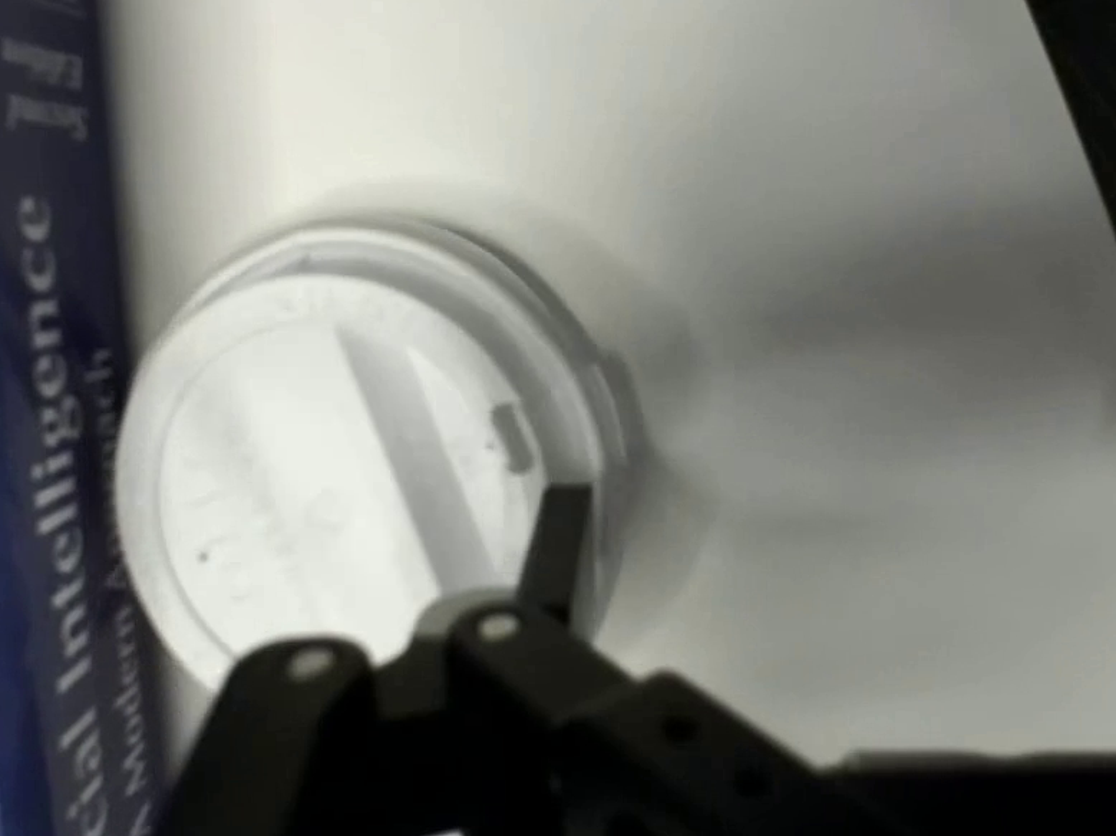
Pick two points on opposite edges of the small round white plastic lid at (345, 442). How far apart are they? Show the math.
True size ≈ 8.1 cm
Opposite edges: (119, 521), (596, 356)
Size in the image = √((596 - 119)² + (521 - 356)²) = 505 px
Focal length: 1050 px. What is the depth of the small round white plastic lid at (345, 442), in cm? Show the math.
Depth = focal length × true size / size in the image = 1050 × 8.1 / 505 = 16.8 cm
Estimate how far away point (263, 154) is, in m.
0.18
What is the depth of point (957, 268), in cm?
19.2
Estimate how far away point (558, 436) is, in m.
0.17
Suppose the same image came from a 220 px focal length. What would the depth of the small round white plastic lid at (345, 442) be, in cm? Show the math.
Depth = focal length × true size / size in the image = 220 × 8.1 / 505 = 3.5 cm
